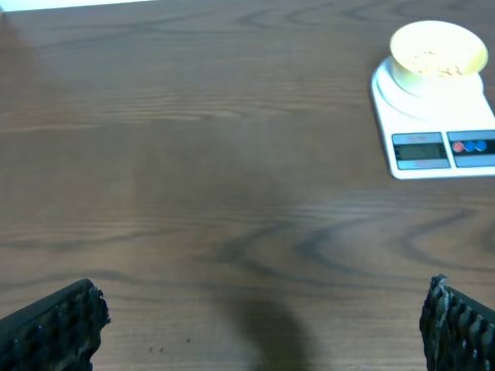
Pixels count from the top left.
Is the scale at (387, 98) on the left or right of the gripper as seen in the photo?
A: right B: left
A
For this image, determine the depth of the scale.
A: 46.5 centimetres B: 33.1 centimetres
A
